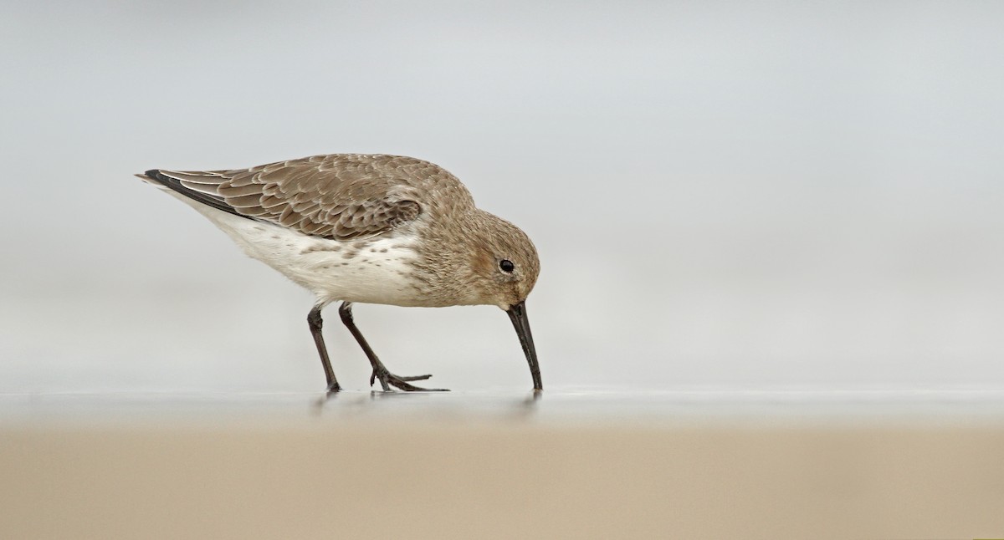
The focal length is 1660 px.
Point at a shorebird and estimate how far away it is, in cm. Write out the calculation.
Pixel: (368, 238)
Edge pixels: (136, 175), (531, 289)
Span in the image = √((531 − 136)² + (289 − 175)²) = 411 px
Physical span ≈ 14.8 cm
Depth = focal length × physical span / span in the image = 1660 × 14.8 / 411 = 59.8 cm
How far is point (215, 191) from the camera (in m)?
0.618
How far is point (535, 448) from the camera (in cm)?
36.0
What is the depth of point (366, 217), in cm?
59.3
